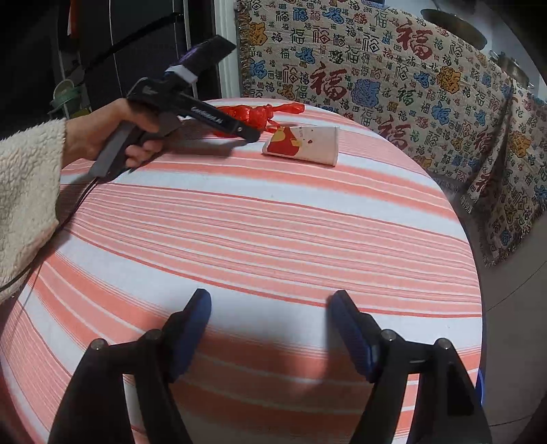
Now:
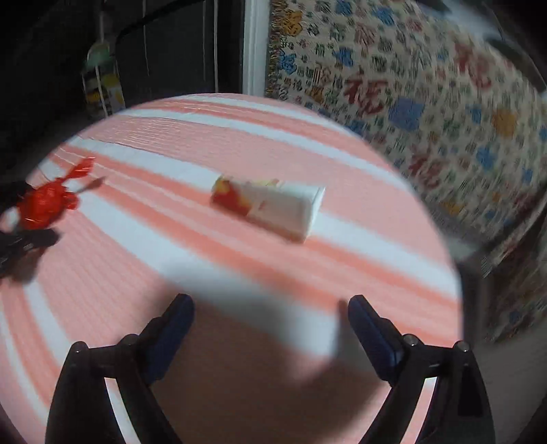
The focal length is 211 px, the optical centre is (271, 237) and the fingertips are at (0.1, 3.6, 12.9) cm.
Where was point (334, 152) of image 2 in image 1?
[324, 123]
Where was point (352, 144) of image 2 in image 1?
[335, 117]
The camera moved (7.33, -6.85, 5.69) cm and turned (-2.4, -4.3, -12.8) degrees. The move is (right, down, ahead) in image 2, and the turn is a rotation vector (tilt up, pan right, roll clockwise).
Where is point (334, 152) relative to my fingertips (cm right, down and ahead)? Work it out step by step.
Match in image 1: (324, 123)
Lens distortion: too large to triangulate
Depth ~ 21.4 cm
Right of the camera ~ 7.0 cm
Down from the camera ~ -9.4 cm
From the fingertips = (right, down, depth) - fingertips = (7.0, -9.4, 21.4) - (0.1, 3.6, 12.9) = (6.9, -13.0, 8.5) cm
If I closed now, would that point be between the fingertips? no
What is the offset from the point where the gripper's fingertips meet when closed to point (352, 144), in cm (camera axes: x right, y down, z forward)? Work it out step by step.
Match in image 1: (335, 117)
Lens distortion: too large to triangulate
Depth ~ 23.3 cm
Right of the camera ~ 10.2 cm
Down from the camera ~ -11.6 cm
From the fingertips = (right, down, depth) - fingertips = (10.2, -11.6, 23.3) - (0.1, 3.6, 12.9) = (10.1, -15.2, 10.4) cm
If I closed now, would that point be between the fingertips? no
